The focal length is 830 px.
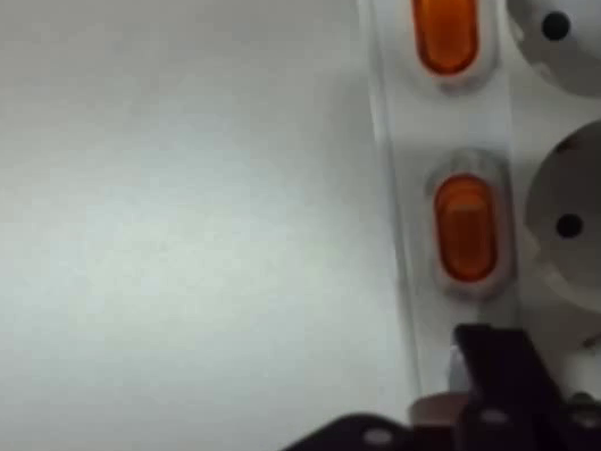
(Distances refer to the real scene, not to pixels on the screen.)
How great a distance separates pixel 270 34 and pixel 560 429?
4.80 inches

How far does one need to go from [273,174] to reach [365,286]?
3.8 cm

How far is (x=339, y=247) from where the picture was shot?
216 millimetres

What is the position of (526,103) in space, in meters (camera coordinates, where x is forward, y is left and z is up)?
(0.161, -0.044, 0.023)

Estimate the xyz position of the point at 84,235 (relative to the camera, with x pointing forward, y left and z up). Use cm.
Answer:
(22.5, 5.7, -0.3)

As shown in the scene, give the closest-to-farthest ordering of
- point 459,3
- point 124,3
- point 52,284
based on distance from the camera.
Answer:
point 459,3 → point 124,3 → point 52,284

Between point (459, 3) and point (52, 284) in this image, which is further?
point (52, 284)

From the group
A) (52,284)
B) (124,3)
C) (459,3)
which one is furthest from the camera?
(52,284)

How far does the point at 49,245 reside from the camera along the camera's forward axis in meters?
0.227

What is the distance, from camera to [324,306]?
221 mm

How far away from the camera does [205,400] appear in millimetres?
233

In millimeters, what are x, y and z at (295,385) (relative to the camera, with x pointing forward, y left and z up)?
(228, 1, -44)

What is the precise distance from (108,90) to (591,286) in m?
0.125

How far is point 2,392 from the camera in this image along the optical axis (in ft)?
0.789

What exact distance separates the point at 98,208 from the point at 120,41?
0.043m

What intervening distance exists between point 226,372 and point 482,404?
0.114 m

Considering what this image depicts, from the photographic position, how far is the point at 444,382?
0.178 m

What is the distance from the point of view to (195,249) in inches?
8.72

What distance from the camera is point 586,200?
0.583 ft

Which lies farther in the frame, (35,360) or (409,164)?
(35,360)

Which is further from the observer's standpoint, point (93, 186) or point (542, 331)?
point (93, 186)

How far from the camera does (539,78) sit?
159 mm

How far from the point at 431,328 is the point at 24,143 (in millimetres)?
116
